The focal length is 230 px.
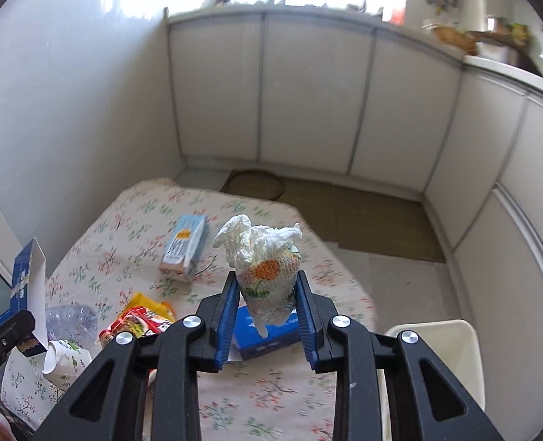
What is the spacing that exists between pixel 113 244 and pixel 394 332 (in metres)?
0.515

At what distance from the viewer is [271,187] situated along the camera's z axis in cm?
98.8

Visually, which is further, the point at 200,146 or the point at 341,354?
the point at 200,146

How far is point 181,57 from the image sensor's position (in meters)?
0.705

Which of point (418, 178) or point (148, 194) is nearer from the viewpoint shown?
point (148, 194)

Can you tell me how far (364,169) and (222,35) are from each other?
2.631 ft

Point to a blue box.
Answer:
[267, 334]

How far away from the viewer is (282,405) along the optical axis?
8.27 inches

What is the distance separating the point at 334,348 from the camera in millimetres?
64

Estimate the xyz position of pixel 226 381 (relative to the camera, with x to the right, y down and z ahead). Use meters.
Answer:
(-0.055, 0.201, 0.230)

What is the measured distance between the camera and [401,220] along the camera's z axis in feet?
2.870

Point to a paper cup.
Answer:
(65, 360)

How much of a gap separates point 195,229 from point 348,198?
2.497 feet

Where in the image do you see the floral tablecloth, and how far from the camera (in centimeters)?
[256,414], 19.9 centimeters

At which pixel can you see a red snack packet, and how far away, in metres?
[138,322], 0.219 metres

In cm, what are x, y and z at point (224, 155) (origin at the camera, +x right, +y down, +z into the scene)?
(-21.6, -29.8, 101.0)

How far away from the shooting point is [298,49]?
2.111 feet

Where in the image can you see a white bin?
[453, 352]

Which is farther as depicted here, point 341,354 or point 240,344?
point 240,344

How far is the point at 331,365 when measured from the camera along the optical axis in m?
0.060

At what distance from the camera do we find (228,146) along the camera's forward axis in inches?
38.17

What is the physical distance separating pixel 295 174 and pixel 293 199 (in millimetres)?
156

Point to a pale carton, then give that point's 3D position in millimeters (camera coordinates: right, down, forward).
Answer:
(185, 248), at (-133, 44, 337)
